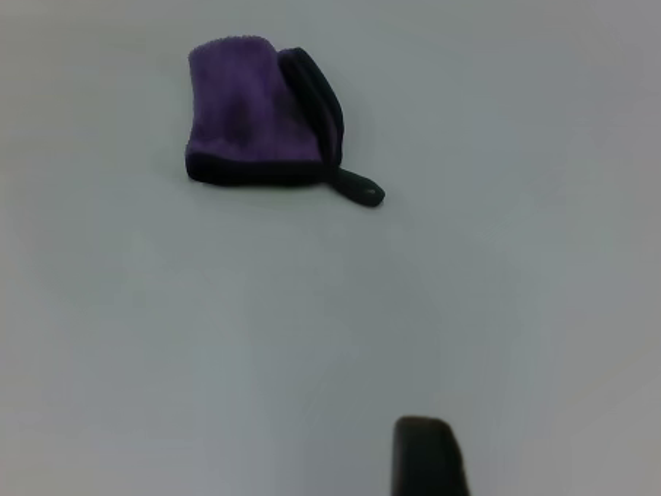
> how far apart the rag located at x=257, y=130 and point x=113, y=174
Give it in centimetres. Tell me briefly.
Taking depth into account, the rag located at x=257, y=130 and point x=113, y=174 are 9.9 cm apart.
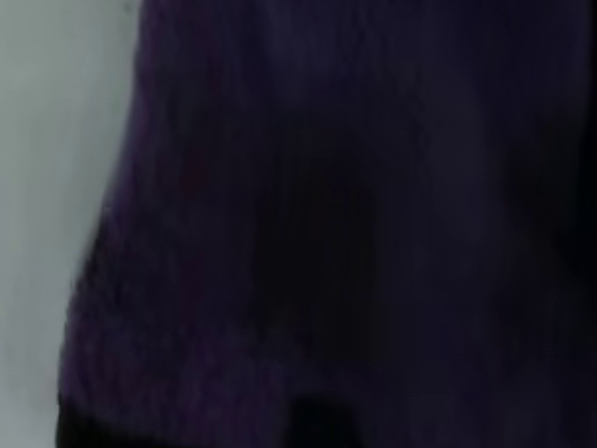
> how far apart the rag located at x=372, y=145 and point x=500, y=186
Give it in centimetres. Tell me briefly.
Taking depth into account, the rag located at x=372, y=145 and point x=500, y=186 are 2.0 cm apart.
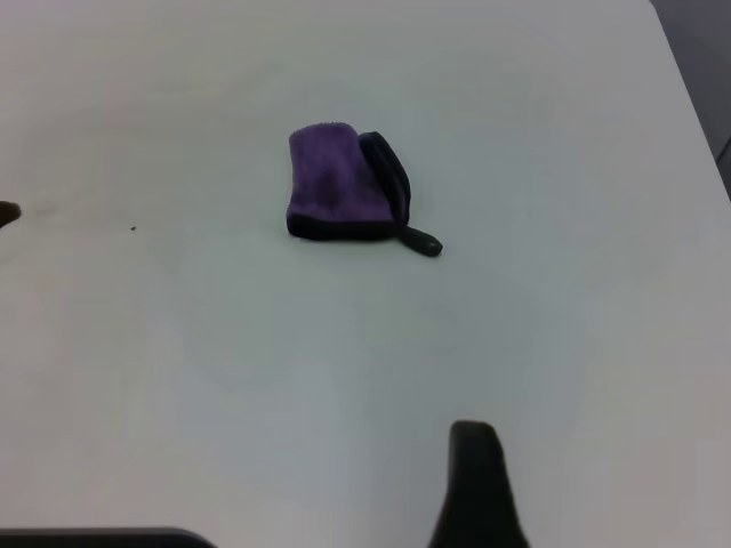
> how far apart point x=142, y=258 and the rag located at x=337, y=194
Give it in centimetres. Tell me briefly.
Taking depth into account, point x=142, y=258 and the rag located at x=337, y=194 are 16.7 cm apart.
